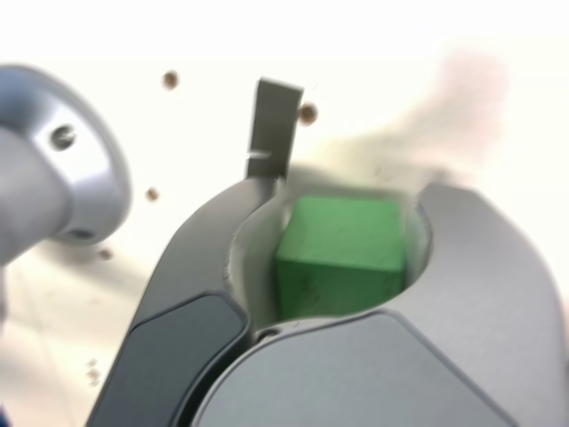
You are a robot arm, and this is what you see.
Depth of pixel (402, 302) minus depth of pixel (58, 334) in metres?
-0.25 metres.
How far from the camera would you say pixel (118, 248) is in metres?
0.23 metres.
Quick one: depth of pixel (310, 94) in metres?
0.15 metres.
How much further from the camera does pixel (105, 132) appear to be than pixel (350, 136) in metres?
0.03 metres.
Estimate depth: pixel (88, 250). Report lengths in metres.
0.24 metres.
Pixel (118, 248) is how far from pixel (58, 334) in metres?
0.15 metres.
